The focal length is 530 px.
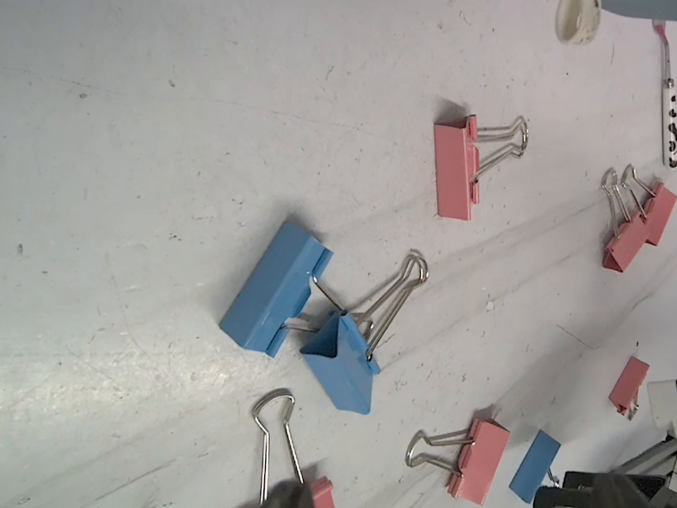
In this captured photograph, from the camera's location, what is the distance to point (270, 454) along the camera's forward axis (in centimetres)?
28.3

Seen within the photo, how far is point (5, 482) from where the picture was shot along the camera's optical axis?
8.52 inches

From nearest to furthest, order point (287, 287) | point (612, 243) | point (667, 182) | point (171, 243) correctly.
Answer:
1. point (171, 243)
2. point (287, 287)
3. point (612, 243)
4. point (667, 182)

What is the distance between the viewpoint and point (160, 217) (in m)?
0.217

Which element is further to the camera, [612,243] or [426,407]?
[612,243]

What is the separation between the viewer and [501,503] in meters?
0.441

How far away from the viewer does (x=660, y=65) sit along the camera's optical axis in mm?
412

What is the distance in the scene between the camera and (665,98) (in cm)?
42.5

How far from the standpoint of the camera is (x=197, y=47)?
204mm

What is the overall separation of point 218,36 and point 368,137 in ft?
0.273

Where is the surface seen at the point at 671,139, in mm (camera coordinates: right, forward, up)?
(310, 442, 99)

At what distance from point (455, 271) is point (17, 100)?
23.2 centimetres

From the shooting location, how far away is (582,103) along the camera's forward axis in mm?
357

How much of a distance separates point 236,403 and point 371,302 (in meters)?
0.080

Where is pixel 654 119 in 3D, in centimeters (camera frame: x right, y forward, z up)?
(28.4, 42.9, 11.2)

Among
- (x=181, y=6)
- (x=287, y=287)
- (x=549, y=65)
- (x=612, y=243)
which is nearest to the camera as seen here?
(x=181, y=6)

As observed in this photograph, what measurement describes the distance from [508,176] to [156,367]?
22.4cm

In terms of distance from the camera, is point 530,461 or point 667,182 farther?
point 667,182

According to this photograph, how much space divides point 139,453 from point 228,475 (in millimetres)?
46

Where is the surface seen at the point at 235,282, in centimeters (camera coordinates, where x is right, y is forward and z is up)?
(-4.1, 24.3, -1.0)

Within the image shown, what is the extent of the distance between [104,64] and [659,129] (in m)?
0.449

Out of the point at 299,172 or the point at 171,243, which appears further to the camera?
the point at 299,172

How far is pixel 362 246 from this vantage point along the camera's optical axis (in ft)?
0.914
